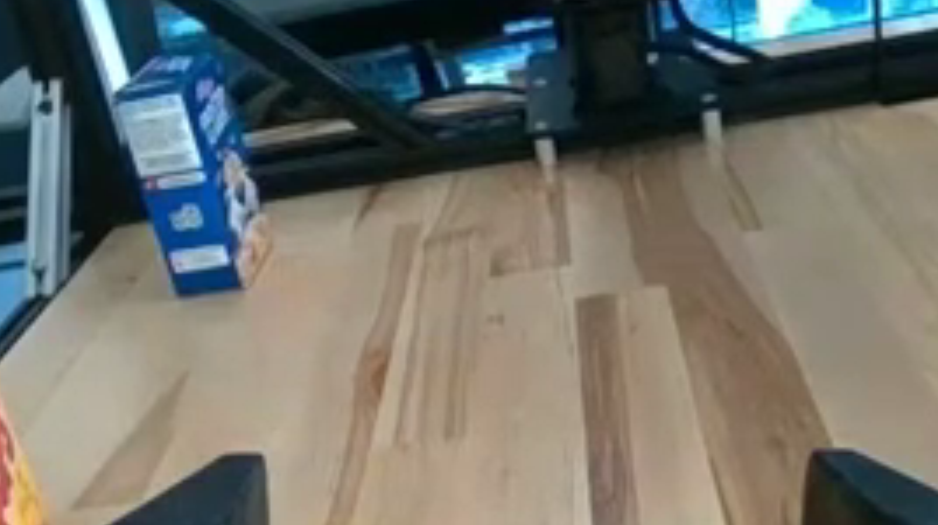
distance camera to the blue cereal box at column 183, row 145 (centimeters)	60.9
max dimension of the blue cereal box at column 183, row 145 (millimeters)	134
